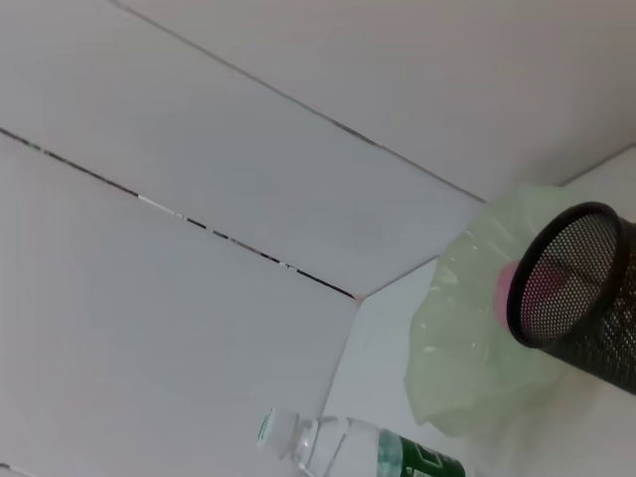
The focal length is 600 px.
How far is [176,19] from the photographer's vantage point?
0.540 m

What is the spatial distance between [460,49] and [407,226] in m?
0.294

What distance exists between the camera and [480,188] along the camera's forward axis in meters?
0.605

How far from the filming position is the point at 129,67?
62.9 cm

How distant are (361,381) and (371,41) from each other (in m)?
0.487

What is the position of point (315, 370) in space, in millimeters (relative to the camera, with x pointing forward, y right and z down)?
(931, -14, 202)

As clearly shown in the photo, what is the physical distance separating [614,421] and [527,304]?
102 mm

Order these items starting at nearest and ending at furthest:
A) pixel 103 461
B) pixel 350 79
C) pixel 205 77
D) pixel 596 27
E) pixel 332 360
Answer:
pixel 596 27 < pixel 350 79 < pixel 205 77 < pixel 103 461 < pixel 332 360

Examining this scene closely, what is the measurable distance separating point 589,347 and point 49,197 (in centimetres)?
78.3

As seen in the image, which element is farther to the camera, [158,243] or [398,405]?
[158,243]

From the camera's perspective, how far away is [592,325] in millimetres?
280

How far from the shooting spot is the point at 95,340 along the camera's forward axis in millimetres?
836

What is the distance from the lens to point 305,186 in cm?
72.0

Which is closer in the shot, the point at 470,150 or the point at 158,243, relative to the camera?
the point at 470,150

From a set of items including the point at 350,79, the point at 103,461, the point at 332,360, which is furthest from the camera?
the point at 332,360

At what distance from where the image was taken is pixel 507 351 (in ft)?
1.656

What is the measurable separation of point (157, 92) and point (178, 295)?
34.1 cm

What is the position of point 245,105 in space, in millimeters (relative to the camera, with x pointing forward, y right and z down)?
(617, -81, -137)

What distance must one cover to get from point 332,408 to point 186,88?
499 millimetres

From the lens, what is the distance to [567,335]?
0.285 metres

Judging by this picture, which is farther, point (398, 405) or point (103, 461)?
point (103, 461)

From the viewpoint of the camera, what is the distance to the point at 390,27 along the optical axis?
0.461m

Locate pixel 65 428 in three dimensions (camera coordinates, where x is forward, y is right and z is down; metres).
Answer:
(0.795, -0.340, 0.248)
